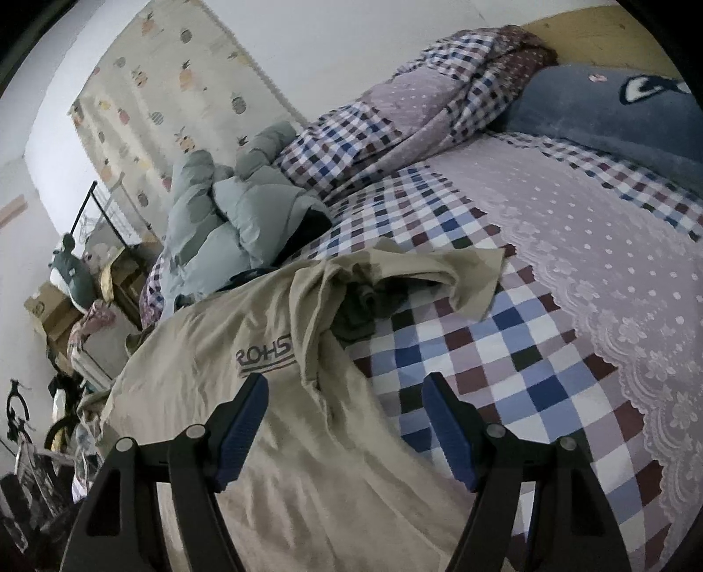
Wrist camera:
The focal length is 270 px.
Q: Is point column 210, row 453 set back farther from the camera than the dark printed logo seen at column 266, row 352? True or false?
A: false
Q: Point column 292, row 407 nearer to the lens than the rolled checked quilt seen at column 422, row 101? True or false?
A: true
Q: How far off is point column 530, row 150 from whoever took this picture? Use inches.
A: about 17.2 inches
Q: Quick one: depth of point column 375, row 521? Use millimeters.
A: about 123 millimeters
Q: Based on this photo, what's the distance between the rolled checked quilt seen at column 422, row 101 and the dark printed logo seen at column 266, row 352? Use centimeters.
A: about 71.3 centimeters
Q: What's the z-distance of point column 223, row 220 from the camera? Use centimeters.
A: about 57.3 centimeters
